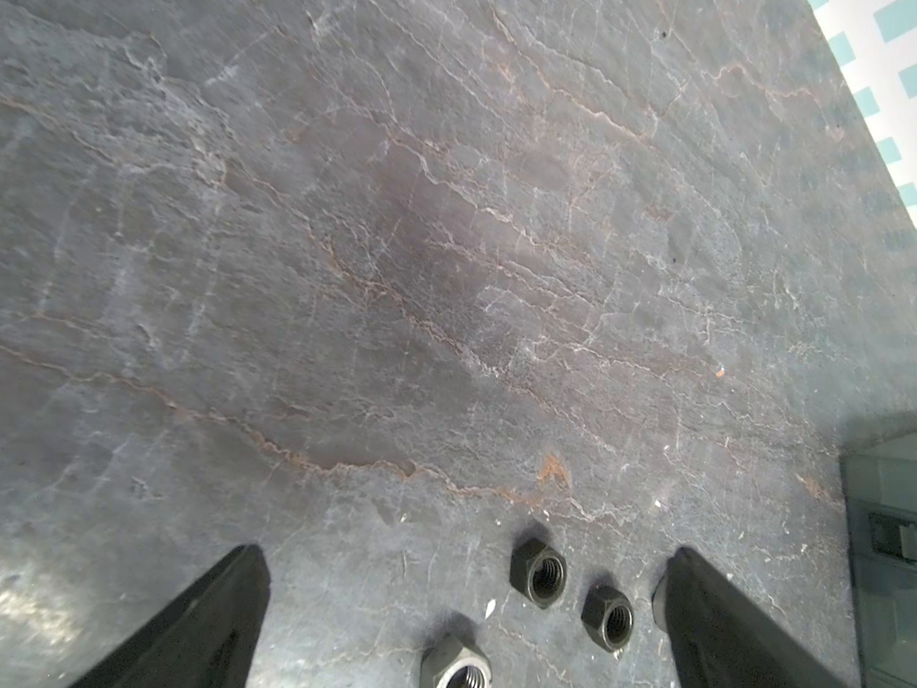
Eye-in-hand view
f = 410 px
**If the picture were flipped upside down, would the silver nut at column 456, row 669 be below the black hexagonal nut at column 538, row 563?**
No

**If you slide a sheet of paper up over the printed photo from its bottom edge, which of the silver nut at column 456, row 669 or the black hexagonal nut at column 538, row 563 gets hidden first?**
The silver nut

